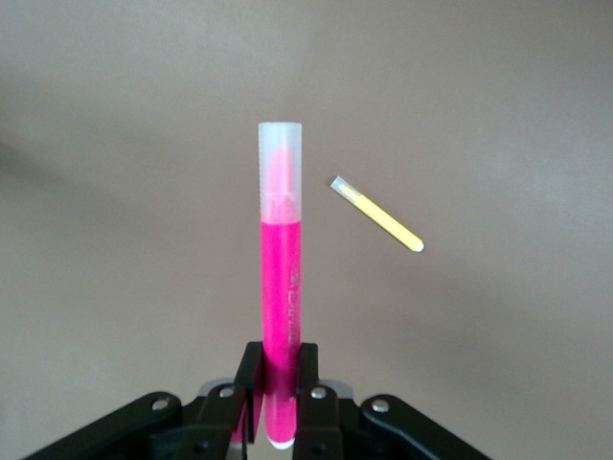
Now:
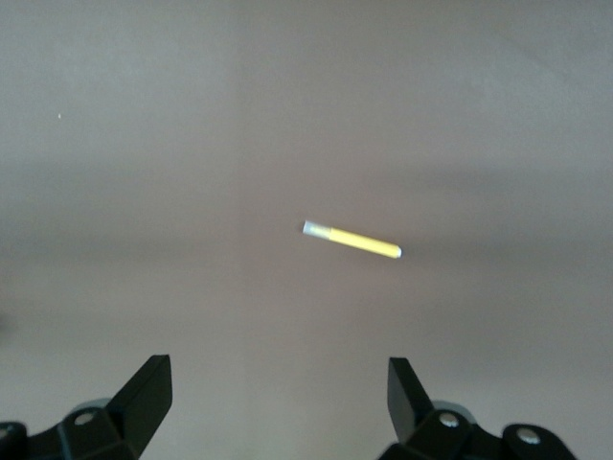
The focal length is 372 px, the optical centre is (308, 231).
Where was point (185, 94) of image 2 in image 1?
out of view
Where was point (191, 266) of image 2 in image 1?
[197, 176]
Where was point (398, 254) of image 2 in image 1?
[419, 249]
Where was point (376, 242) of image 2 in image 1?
[400, 228]
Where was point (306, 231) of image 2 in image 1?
[333, 186]
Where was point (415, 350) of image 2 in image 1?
[391, 361]
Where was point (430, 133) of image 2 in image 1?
[501, 134]
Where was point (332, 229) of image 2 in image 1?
[361, 196]
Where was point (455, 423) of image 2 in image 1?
on the gripper
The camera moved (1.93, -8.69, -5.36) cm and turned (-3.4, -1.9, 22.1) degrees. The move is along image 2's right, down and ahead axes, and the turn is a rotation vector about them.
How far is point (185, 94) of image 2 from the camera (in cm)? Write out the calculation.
Match in image 1: out of view, so can't triangulate
Depth ~ 43.5 cm
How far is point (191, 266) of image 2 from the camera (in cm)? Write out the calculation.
Match in image 1: (197, 176)
Lens distortion: small
Without the rotation = (197, 176) rotated by (3.4, 1.9, -22.1) degrees = (193, 198)
Parallax in y = 198 - 266 = -68 px
Pixels from centre = 198 - 231 = -33 px
Depth = (focal length * move down - pixels from centre * move ahead) / parallax = (372 * (-8.69) - (-33) * (-5.36)) / (-68) = (-3232.68 - 176.88) / (-68) = -3409.56 / (-68) = 50.1 cm
